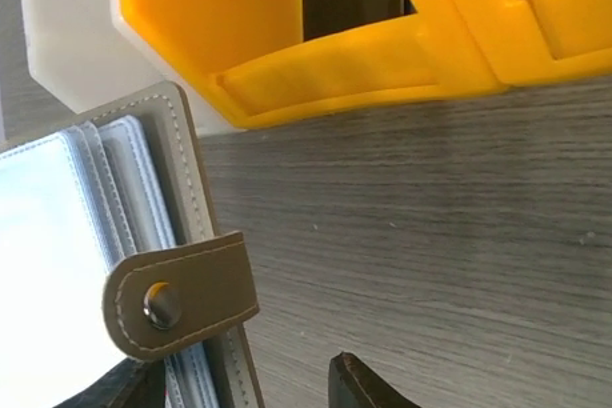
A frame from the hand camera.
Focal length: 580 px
Is the gripper situated to the left of the wallet at (x=32, y=263)?
[a] Yes [b] No
Answer: b
To line up with the card holder at (x=143, y=128), should the gripper head left or head right?
[a] left [b] right
Answer: a
Relative to the card holder at (x=143, y=128), is the wallet at (x=32, y=263) up or down in the image?
[a] down [b] up
Answer: a
